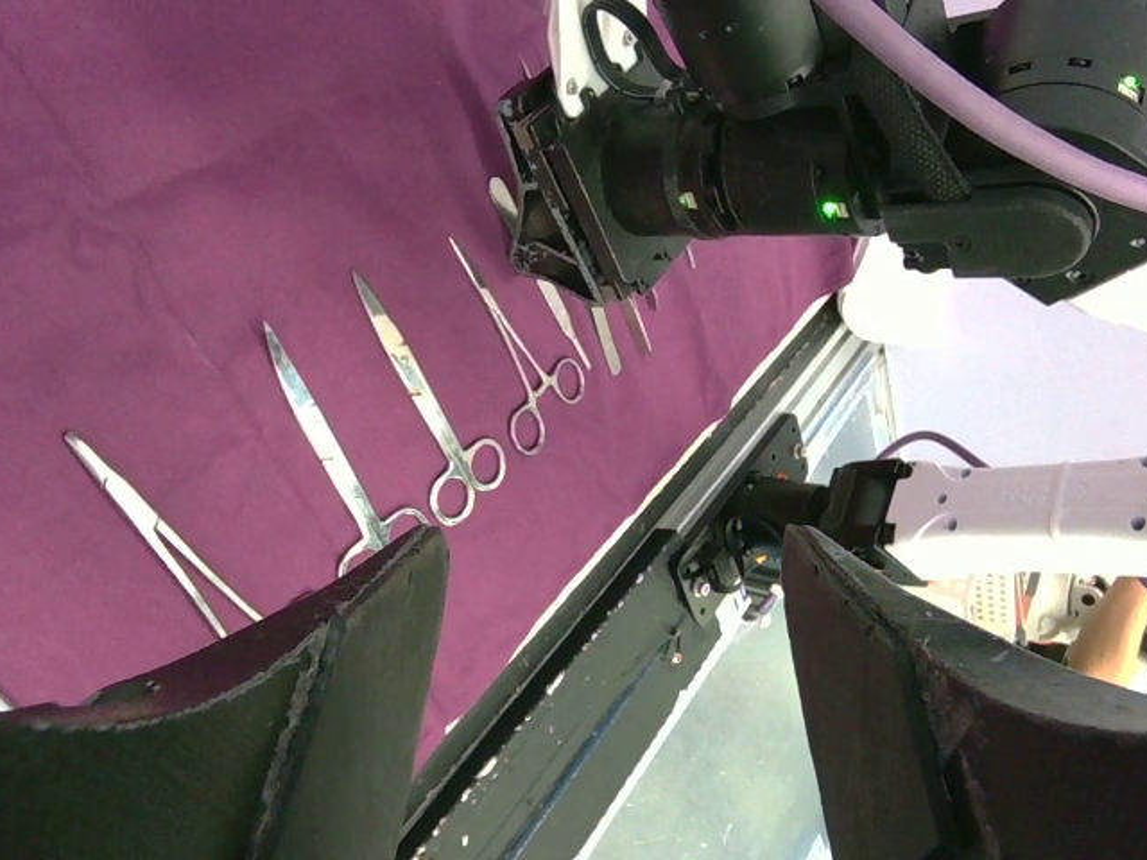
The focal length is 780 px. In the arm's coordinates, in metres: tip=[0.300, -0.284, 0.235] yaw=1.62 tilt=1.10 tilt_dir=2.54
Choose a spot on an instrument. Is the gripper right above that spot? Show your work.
Instrument: at (457, 473)
Spot straight below the gripper: (168, 450)
Offset right in the picture ≈ 0.138 m
Offset up in the picture ≈ -0.023 m
Picture right, in the arm's axes = (cos(yaw), sin(yaw)) = (cos(1.62), sin(1.62)) = (-0.049, 0.999)
Picture up, in the arm's axes = (-sin(yaw), cos(yaw)) = (-0.999, -0.049)
Move = offset right × picture right + offset up × picture up = 0.138 × (-0.049, 0.999) + (-0.023) × (-0.999, -0.049) = (0.016, 0.139) m
Target = tip + move = (0.300, -0.284) + (0.016, 0.139) = (0.316, -0.145) m
Length of the move = √(0.016² + 0.139²) = 0.140 m
Lined up (within 0.02 m)? 0.140 ≥ 0.02, so no
